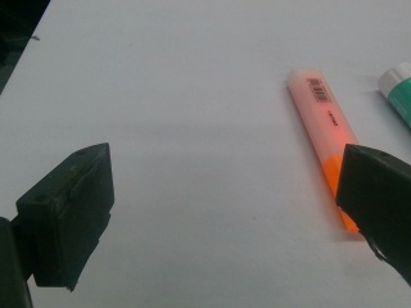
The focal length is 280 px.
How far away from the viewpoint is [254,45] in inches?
9.41

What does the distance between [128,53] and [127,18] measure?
0.052m

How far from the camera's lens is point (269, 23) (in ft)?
0.861

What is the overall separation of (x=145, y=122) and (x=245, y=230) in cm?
9.1

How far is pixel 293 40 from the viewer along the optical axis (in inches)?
9.81

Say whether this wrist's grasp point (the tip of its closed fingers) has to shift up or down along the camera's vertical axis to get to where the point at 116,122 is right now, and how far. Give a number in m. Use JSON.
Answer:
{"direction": "up", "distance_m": 0.022}

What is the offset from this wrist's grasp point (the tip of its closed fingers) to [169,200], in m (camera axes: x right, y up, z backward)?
(-0.026, -0.023, -0.036)

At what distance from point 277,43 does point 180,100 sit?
11.3 centimetres

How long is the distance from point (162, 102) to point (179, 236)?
0.094 m

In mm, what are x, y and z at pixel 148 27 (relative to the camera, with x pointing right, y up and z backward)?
(-50, 111, -242)

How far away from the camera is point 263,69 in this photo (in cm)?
22.0

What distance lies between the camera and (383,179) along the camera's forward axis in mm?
80

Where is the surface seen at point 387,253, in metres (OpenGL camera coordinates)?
(0.051, -0.028, -0.080)

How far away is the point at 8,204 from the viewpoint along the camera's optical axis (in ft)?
0.454

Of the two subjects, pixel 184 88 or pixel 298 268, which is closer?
pixel 298 268

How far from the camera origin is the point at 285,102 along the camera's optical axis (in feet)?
0.658

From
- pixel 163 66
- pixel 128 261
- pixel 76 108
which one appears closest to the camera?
pixel 128 261

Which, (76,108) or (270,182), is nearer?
(270,182)

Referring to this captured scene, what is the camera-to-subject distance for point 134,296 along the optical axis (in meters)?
0.120

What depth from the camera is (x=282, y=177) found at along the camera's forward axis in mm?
163

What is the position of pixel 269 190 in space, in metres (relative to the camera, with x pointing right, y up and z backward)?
(0.035, -0.020, -0.157)

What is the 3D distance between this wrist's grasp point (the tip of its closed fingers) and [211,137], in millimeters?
65

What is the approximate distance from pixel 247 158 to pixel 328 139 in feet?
0.158

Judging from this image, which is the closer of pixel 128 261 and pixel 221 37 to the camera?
pixel 128 261

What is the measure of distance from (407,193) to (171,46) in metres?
0.201

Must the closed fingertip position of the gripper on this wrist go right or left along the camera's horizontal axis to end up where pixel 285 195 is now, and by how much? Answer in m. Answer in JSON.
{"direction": "right", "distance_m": 0.038}

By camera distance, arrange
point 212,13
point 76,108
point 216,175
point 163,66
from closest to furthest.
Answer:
1. point 216,175
2. point 76,108
3. point 163,66
4. point 212,13
